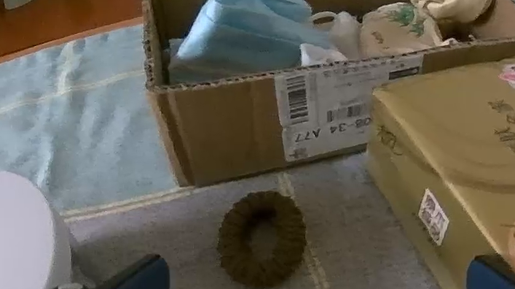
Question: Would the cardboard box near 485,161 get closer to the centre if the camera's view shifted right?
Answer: yes

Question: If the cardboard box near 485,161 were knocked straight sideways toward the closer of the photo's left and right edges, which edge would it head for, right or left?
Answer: right

